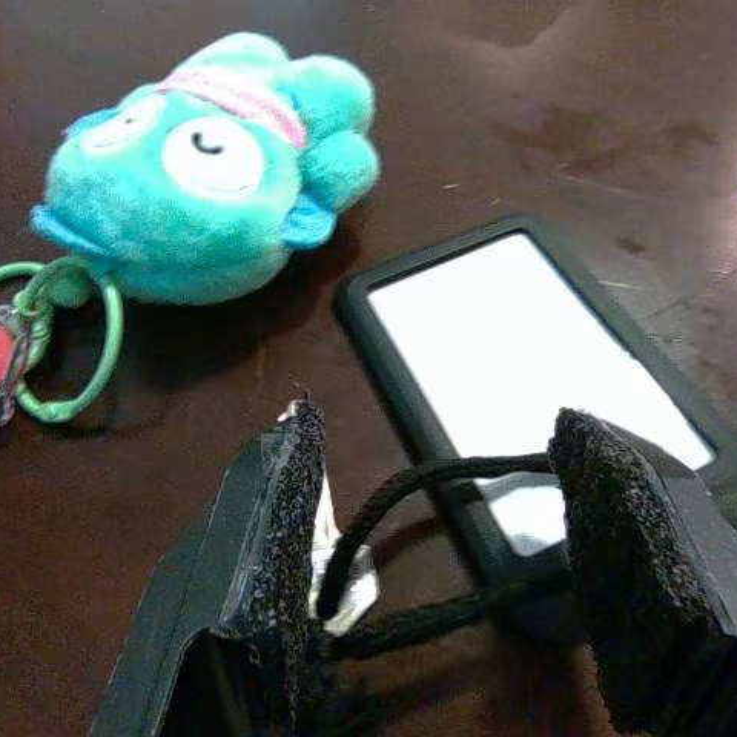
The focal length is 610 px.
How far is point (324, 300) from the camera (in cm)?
17.3
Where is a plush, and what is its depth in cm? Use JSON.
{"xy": [188, 191], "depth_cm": 14.2}
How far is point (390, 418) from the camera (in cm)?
15.0
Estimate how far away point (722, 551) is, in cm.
7.3
